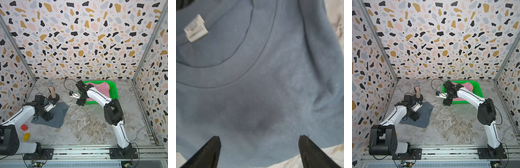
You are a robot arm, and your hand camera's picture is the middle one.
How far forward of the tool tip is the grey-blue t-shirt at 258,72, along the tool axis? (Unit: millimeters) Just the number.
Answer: 50
